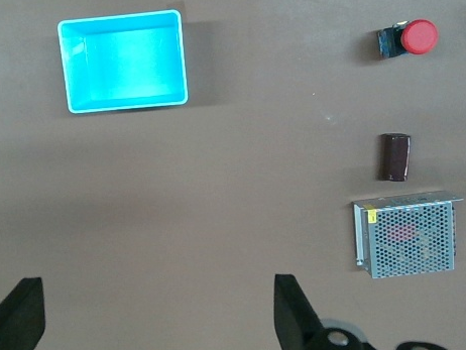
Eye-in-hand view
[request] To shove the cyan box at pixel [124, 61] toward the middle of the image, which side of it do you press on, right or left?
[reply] Left
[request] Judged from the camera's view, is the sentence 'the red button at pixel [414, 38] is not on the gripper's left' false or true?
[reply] True
